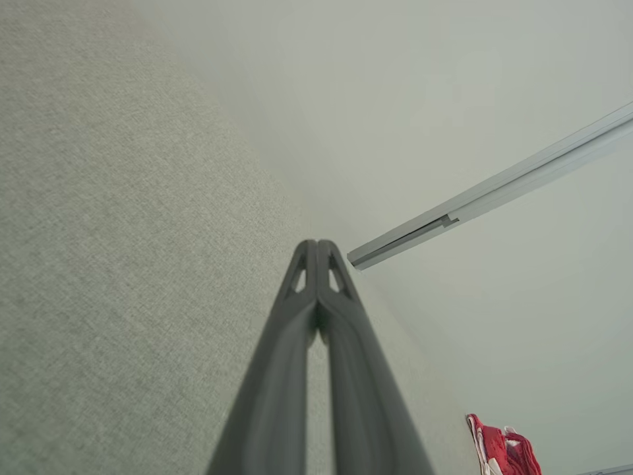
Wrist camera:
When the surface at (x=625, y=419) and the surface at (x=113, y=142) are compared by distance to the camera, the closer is the surface at (x=113, y=142).
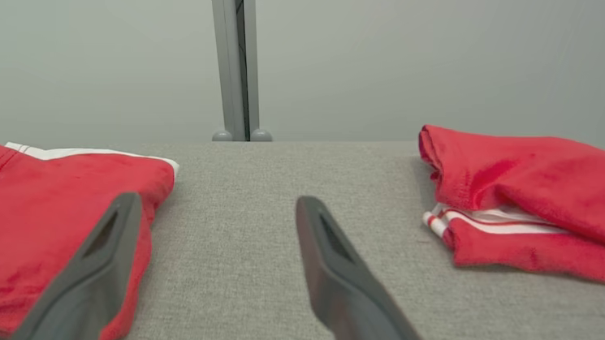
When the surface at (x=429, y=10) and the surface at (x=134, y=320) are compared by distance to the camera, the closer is the surface at (x=134, y=320).
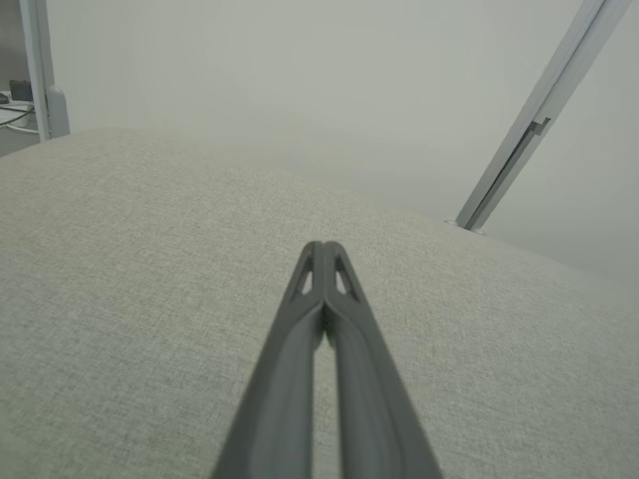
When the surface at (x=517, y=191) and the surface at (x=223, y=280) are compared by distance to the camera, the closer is the surface at (x=223, y=280).
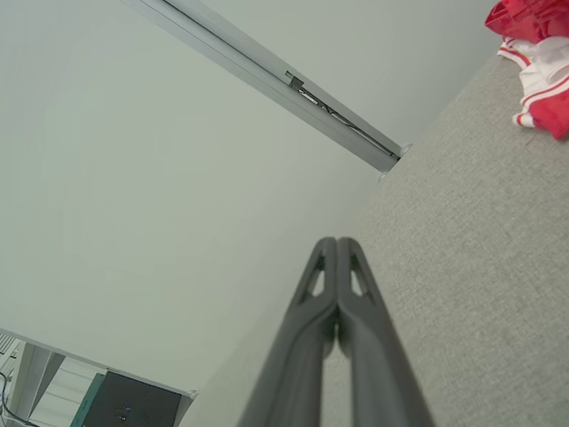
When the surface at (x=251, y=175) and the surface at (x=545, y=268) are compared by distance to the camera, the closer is the surface at (x=545, y=268).
